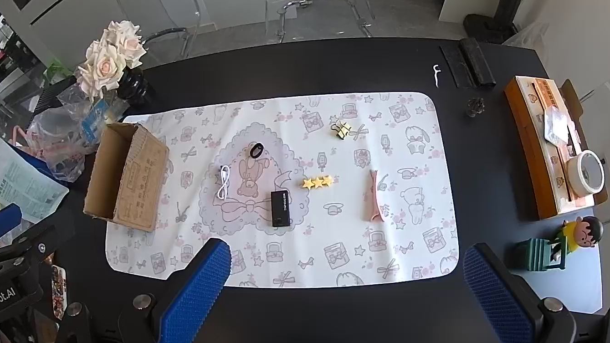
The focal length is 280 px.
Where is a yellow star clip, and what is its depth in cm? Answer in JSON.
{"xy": [317, 182], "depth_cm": 53.7}
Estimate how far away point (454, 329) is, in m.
0.444
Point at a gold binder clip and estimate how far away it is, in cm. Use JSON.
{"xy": [342, 128], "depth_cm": 57.7}
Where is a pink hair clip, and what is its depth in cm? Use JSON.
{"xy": [374, 197], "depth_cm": 53.4}
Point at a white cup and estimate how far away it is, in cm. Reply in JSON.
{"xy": [586, 172], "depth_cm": 45.2}
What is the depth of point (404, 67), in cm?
64.9
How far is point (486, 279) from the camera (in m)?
0.089
